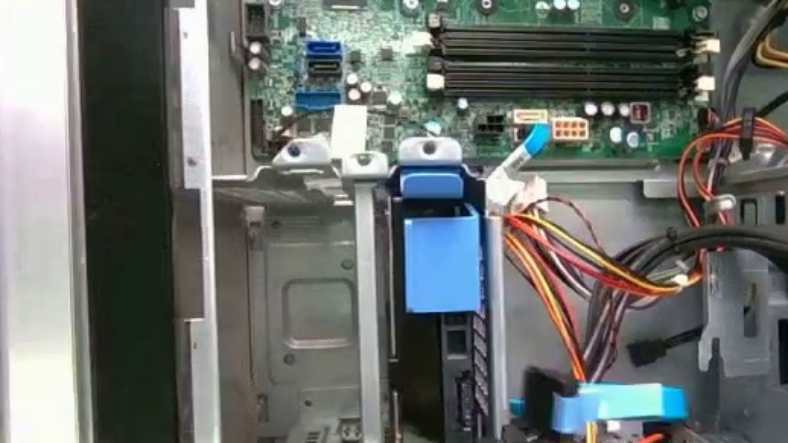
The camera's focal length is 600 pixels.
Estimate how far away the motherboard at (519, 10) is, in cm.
31.0
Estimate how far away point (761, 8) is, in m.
0.339
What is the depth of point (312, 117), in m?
0.294
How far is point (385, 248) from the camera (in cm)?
17.0
